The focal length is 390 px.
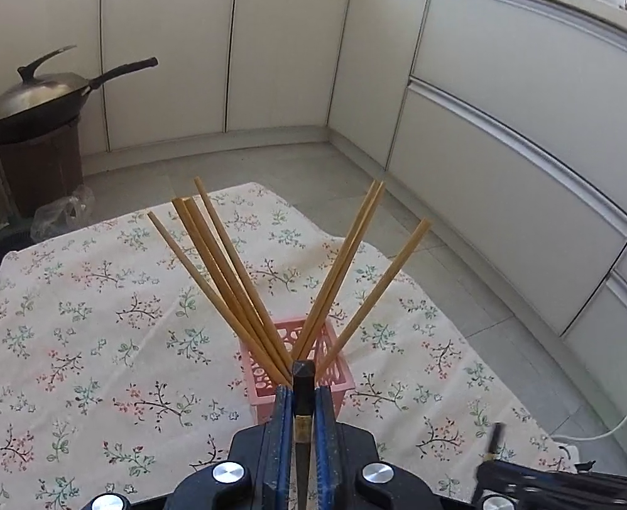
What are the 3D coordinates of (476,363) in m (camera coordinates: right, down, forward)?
(0.199, 0.127, 0.427)

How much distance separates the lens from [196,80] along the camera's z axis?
1.119 m

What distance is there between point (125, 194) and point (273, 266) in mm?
812

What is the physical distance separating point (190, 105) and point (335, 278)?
3.572 feet

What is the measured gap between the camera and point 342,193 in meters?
1.241

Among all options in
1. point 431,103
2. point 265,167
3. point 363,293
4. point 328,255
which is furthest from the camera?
point 265,167

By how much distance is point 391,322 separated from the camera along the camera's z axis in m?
0.465

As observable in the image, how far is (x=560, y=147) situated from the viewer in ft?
2.195

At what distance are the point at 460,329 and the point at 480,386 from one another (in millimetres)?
469

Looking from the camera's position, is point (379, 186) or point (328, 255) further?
point (328, 255)

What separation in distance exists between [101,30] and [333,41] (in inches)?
30.56

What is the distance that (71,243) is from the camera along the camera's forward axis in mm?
484

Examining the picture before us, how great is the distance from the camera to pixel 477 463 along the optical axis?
1.072 ft

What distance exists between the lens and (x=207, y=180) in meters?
1.195

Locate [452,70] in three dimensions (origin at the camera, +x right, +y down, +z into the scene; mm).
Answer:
(355, -483, 876)

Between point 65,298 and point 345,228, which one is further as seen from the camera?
point 345,228

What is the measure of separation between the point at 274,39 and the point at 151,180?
61.3cm

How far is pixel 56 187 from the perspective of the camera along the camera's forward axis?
2.761ft

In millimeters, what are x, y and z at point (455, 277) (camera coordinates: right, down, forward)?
(379, 52, 990)

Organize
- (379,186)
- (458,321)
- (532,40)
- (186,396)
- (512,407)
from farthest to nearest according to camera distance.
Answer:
(458,321)
(532,40)
(512,407)
(186,396)
(379,186)

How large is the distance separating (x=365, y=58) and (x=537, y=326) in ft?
3.155

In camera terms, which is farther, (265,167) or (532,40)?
(265,167)

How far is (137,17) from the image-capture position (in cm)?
88.9
